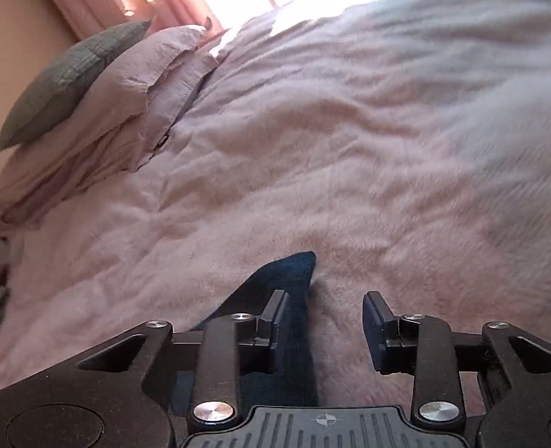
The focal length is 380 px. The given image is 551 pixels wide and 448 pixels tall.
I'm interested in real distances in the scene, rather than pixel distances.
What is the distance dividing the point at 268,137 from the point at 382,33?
24.4 centimetres

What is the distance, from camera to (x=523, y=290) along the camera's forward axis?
0.147m

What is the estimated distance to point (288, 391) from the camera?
15.5 centimetres

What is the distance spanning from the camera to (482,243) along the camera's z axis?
0.575 ft

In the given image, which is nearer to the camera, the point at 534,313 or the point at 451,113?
the point at 534,313

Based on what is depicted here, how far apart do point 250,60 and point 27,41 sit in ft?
4.999

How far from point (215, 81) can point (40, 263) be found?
0.571 m

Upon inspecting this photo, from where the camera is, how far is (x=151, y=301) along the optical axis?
0.339 meters

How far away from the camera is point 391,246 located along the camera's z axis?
0.220 m

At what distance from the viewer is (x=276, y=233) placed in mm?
305

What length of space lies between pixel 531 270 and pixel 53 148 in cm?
94.9

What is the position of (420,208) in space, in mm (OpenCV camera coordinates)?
(88, -9, 222)

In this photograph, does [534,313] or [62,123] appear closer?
[534,313]

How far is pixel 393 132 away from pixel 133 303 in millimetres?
297

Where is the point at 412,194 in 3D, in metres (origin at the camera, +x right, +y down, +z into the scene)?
(0.088, -0.019, 0.235)

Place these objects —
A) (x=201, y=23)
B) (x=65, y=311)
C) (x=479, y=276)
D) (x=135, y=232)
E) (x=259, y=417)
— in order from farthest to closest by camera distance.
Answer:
(x=201, y=23), (x=135, y=232), (x=65, y=311), (x=479, y=276), (x=259, y=417)

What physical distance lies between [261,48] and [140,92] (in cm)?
31.6

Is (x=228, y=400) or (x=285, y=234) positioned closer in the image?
(x=228, y=400)

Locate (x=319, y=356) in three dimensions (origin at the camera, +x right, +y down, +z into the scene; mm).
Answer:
(22, 70, 194)

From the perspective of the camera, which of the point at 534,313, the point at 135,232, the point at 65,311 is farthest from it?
the point at 135,232

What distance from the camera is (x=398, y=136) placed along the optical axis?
12.30 inches

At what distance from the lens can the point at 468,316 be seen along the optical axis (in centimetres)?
15.9

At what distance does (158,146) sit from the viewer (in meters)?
0.713
